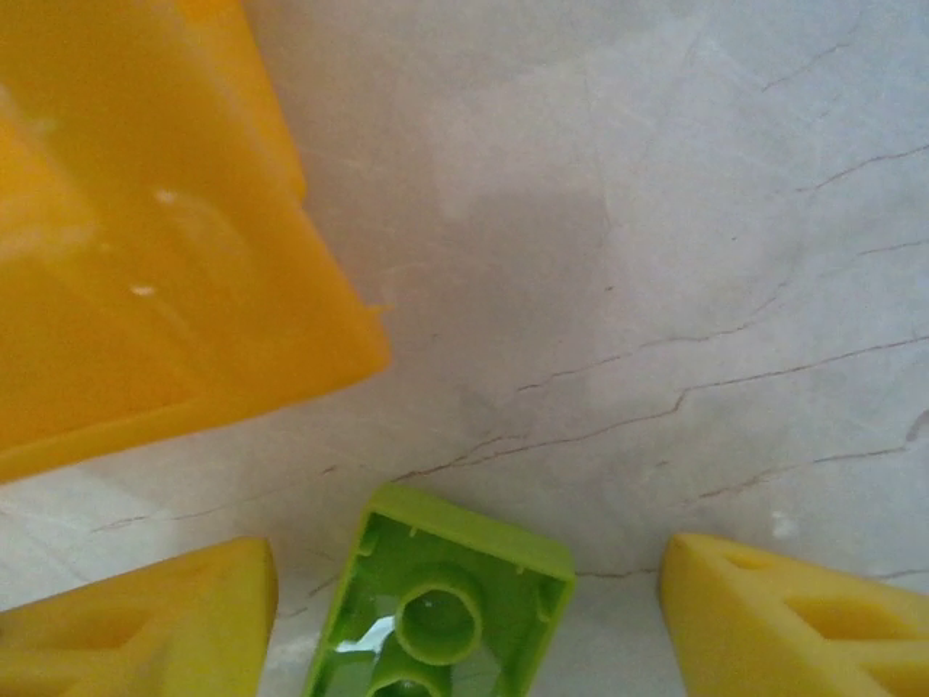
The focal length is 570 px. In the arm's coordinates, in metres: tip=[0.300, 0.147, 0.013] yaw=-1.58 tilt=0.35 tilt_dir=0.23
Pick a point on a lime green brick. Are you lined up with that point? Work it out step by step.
Lime green brick: pixel (443, 603)
Where the gripper would land: (466, 565)
Gap right in the image ≈ -0.003 m
Gap up in the image ≈ -0.004 m
Image right, in the arm's axes = (cos(yaw), sin(yaw)) = (cos(-1.58), sin(-1.58)) = (-0.009, -1.000)
Image up, in the arm's axes = (-sin(yaw), cos(yaw)) = (1.000, -0.009)
Move = gap right × image right + gap up × image up = -0.003 × (-0.009, -1.000) + (-0.004) × (1.000, -0.009) = (-0.004, 0.003) m
Goal = tip + move = (0.300, 0.147) + (-0.004, 0.003) = (0.296, 0.150) m
Length of the move = √((-0.004)² + 0.003²) = 0.005 m
Lined up (within 0.02 m)? 0.005 < 0.02, so yes
